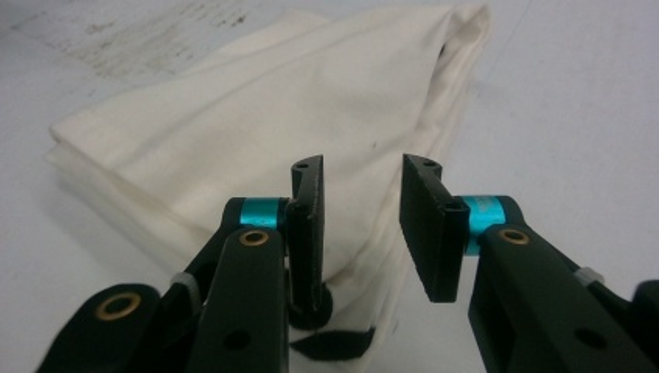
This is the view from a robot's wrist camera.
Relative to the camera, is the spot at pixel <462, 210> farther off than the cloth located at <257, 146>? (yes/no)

no

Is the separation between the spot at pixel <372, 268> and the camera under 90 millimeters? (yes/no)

no

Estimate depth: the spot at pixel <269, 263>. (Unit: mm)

roughly 64 millimeters

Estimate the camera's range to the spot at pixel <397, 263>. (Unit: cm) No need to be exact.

roughly 14 centimeters

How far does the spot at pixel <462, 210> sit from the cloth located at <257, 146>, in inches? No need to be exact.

roughly 4 inches

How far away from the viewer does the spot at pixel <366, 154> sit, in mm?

roughly 160 millimeters

